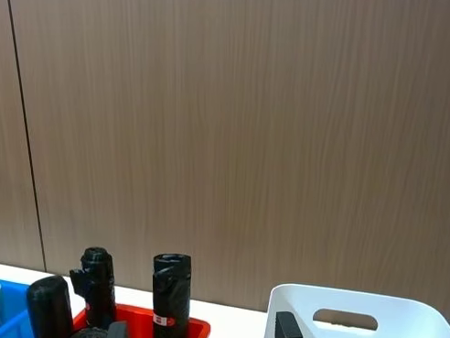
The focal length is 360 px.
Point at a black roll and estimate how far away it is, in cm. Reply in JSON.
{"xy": [172, 268], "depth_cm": 41.3}
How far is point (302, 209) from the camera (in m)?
0.538
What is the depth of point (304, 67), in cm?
47.9
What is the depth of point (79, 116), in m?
0.610
